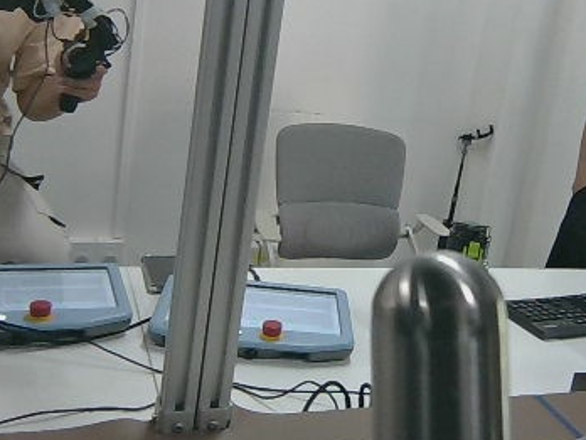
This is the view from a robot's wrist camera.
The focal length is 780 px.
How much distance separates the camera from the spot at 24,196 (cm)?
The spot at 24,196 sits about 159 cm away.
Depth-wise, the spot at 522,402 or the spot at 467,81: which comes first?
The spot at 522,402 is nearer the lens.
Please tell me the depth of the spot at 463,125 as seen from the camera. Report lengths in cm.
Roughly 289 cm from the viewpoint.
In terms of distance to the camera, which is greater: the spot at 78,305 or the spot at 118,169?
It would be the spot at 118,169.
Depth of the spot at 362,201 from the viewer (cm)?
I'd estimate 252 cm.
